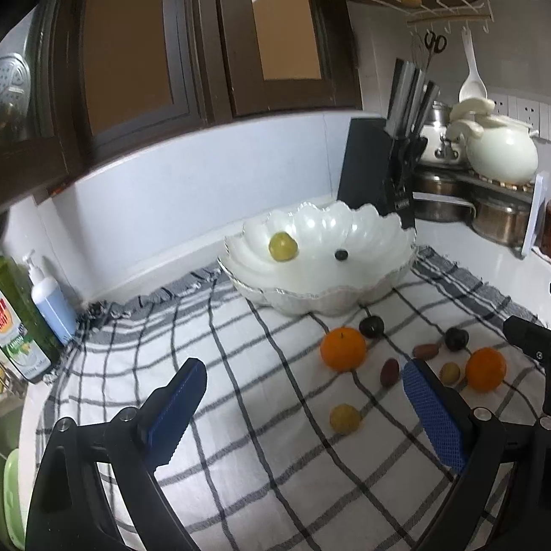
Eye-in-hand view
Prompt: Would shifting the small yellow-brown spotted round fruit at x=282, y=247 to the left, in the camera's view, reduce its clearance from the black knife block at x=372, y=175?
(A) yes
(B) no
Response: B

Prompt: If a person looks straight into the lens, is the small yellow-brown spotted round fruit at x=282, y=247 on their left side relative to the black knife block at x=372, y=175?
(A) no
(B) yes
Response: A

